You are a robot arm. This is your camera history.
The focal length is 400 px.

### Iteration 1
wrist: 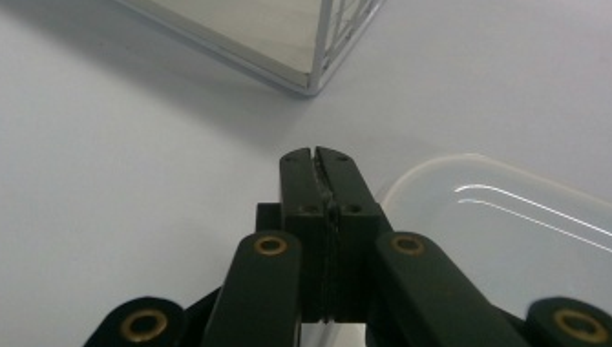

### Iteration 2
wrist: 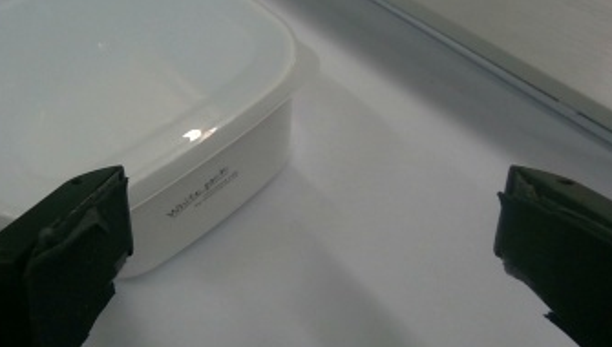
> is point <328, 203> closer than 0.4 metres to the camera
Yes.
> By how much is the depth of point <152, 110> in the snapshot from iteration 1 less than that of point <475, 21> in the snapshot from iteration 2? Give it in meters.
0.031 metres.
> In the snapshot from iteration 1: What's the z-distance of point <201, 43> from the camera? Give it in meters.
0.208 metres.
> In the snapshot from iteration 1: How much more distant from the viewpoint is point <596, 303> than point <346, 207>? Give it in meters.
0.084 metres.
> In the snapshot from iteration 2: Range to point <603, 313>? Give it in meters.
0.070 metres.
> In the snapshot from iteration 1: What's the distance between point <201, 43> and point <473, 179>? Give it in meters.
0.153 metres.
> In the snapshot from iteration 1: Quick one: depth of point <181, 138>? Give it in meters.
0.185 metres.
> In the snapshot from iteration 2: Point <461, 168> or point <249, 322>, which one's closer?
Point <249, 322>.
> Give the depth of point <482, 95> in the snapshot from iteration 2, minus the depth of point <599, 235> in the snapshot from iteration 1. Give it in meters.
0.032 metres.
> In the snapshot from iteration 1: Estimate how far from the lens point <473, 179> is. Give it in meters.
0.187 metres.
